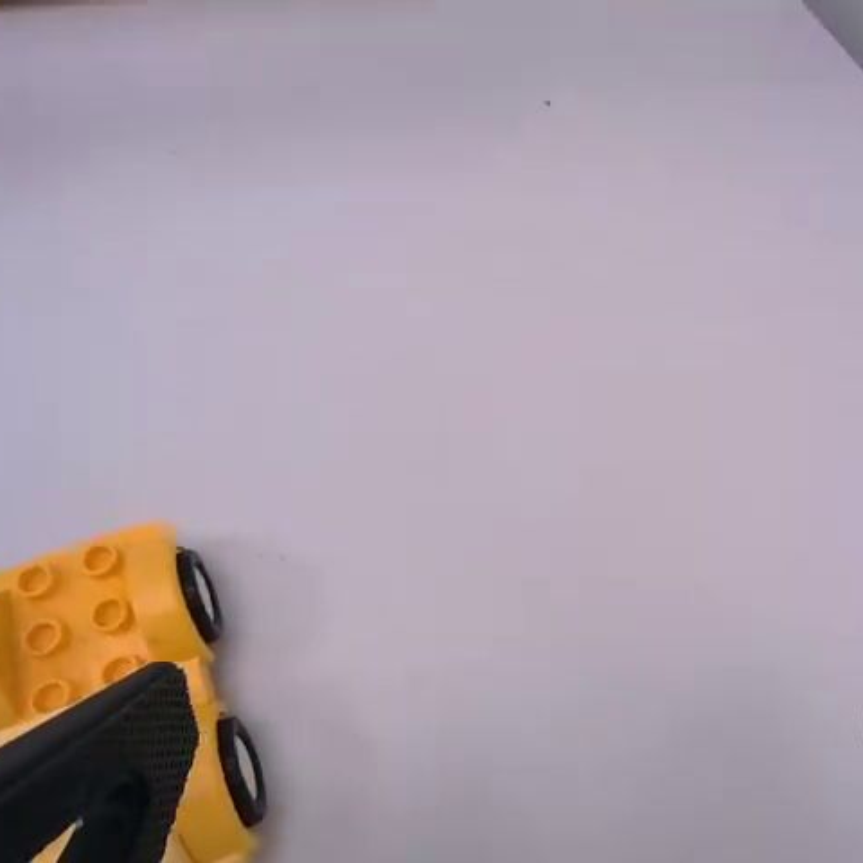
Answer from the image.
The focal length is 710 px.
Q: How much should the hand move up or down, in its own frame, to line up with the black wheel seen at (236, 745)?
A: down by 70 millimeters
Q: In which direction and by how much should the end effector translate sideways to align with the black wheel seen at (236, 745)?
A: left by 72 millimeters
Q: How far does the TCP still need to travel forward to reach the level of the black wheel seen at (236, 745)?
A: approx. 52 millimeters
